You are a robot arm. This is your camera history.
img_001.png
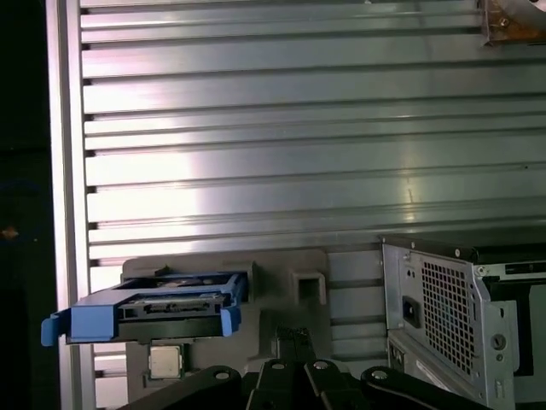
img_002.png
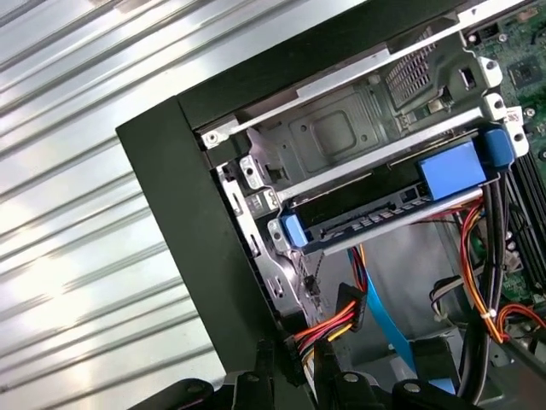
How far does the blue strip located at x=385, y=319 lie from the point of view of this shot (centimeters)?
About 20.5 centimetres.
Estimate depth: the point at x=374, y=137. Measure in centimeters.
About 31.2 centimetres.
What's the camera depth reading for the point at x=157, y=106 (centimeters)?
About 15.8 centimetres.
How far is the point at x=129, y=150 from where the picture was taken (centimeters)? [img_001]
About 36.8 centimetres.
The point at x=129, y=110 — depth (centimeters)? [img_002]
About 34.0 centimetres.
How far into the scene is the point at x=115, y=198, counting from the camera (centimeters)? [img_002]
About 35.3 centimetres.
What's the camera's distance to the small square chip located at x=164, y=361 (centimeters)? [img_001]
About 34.1 centimetres.
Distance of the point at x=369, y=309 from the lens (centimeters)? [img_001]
About 36.8 centimetres.
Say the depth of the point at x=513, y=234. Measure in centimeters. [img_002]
About 28.9 centimetres.
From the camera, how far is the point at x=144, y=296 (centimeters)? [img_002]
About 36.1 centimetres.
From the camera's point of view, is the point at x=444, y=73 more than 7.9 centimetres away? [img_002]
Yep.
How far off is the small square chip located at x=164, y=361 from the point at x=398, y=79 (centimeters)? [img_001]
About 39.3 centimetres.
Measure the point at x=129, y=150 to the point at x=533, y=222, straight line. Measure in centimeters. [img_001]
About 45.9 centimetres.
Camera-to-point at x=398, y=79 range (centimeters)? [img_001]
About 37.7 centimetres.
